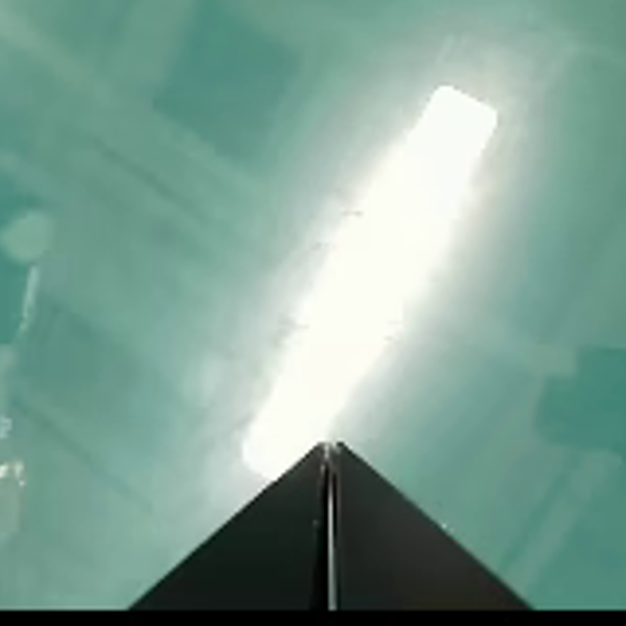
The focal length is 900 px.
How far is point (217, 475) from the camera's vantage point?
0.342 metres

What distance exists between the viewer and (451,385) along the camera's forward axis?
12.47 inches

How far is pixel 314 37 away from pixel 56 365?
16.3 centimetres

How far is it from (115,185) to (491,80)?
5.76 inches

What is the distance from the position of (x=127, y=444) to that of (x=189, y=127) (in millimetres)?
126

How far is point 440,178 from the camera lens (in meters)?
0.316

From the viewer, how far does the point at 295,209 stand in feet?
1.083

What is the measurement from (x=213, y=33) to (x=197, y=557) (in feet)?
0.853

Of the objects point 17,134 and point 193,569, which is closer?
point 193,569

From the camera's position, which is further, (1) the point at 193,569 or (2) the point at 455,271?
(2) the point at 455,271

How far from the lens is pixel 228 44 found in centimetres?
33.6

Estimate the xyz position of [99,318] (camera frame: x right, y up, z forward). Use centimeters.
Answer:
(-8.5, -0.2, 35.3)

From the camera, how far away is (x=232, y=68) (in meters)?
0.335

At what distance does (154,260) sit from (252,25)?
9.5 centimetres

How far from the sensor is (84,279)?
1.163 feet

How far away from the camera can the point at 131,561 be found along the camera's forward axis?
352 millimetres

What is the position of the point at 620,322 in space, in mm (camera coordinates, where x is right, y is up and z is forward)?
(101, -3, 300)

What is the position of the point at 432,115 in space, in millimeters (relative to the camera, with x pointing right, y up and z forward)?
(42, 69, 316)

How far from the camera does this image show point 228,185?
33.6cm

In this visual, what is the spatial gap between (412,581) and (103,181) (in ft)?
0.889
